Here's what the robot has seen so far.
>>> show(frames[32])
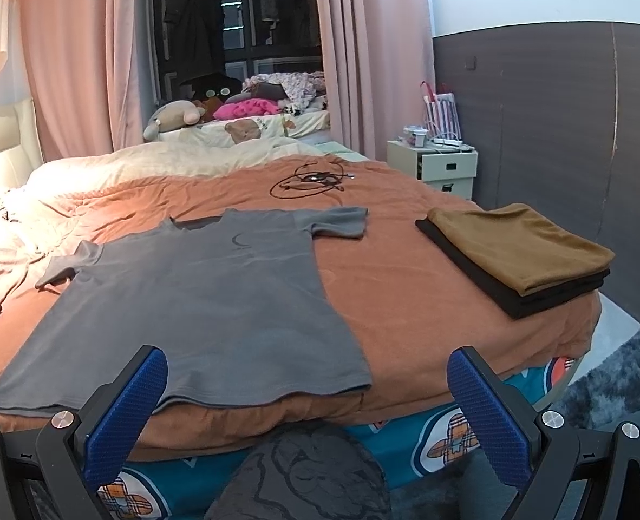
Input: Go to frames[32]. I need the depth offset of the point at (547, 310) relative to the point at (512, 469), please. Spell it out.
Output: twenty-five centimetres
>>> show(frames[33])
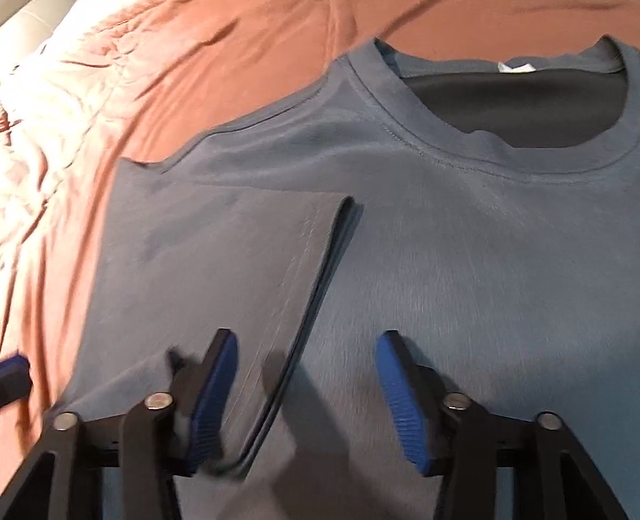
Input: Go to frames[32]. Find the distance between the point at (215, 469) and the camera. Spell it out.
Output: twenty-nine centimetres
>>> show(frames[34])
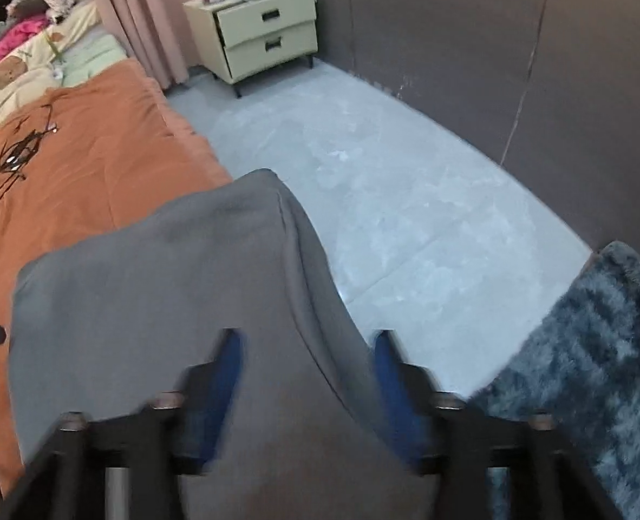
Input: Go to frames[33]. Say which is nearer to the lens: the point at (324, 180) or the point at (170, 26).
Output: the point at (324, 180)
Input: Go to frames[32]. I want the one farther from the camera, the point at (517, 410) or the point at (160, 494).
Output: the point at (160, 494)
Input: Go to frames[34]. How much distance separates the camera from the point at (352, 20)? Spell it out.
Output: one hundred nineteen centimetres
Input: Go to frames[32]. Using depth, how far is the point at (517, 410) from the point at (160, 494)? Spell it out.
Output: thirty-eight centimetres
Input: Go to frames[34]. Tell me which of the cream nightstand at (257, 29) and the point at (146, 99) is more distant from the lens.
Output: the cream nightstand at (257, 29)
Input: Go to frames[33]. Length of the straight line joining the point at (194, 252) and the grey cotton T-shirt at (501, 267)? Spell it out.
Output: thirteen centimetres
